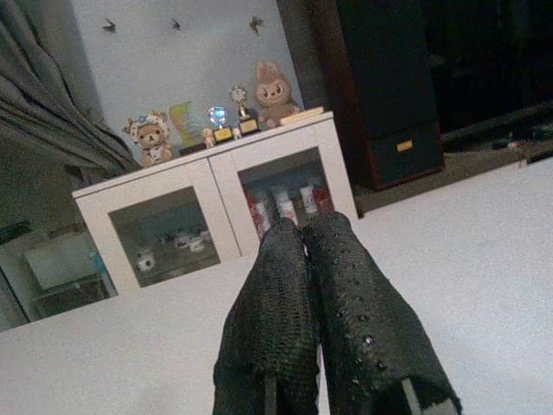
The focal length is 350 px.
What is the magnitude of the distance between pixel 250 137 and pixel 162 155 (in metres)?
0.34

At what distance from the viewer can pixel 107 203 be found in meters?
0.89

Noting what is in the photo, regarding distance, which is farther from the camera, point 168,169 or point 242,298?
point 168,169

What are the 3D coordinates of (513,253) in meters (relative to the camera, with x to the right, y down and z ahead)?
(0.241, 0.049, 0.357)

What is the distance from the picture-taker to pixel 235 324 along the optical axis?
6.6 centimetres

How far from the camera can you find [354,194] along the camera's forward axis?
1.05 meters

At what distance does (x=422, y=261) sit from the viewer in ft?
1.29

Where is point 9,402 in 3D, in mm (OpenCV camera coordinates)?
(-286, 209, 370)

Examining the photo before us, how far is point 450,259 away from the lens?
1.250 feet

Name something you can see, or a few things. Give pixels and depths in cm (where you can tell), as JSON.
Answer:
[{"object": "white cabinet", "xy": [217, 185], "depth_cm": 92.5}, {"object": "pale wall", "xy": [191, 52]}, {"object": "grey curtain", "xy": [43, 96], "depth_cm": 103.8}]

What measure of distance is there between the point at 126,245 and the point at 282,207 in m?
0.44

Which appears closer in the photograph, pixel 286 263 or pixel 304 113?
pixel 286 263

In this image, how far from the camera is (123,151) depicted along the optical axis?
115.9cm

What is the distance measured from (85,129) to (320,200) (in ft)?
2.50

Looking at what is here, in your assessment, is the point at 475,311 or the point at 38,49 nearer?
the point at 475,311

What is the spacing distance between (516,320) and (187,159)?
0.79m

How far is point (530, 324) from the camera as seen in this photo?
262mm

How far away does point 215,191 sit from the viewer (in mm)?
928
